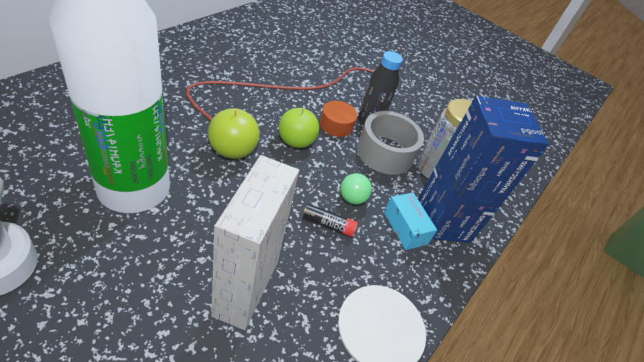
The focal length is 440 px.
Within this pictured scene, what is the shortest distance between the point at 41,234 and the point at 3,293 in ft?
0.25

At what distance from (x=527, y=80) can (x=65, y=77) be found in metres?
0.89

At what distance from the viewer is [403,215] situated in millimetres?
576

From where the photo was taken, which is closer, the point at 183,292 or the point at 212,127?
the point at 183,292

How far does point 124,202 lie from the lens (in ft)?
1.71

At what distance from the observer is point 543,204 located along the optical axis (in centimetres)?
180.4

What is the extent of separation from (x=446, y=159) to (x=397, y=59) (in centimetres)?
18.9

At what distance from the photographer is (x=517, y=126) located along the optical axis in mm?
484

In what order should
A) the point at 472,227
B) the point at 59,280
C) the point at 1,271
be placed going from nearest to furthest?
the point at 1,271 → the point at 59,280 → the point at 472,227

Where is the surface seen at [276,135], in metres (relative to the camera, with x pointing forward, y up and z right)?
(0.683, 0.071, -0.071)

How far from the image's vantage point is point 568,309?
147.6cm

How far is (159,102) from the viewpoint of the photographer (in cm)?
45.9

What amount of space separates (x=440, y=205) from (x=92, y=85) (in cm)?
41.8

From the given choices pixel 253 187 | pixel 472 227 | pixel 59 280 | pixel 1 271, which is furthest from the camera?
pixel 472 227

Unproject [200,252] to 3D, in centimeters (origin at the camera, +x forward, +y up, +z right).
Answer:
(52.1, -8.5, -14.4)

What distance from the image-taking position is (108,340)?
43.5 centimetres

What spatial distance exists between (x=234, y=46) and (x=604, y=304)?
1502mm

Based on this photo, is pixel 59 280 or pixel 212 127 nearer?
pixel 59 280

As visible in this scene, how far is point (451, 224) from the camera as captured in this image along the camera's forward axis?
57.9 cm

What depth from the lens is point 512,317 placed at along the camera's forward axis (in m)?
1.41

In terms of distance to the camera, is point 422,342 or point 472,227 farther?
point 472,227

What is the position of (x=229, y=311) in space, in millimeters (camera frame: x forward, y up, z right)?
(448, -133, -94)

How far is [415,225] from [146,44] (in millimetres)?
374
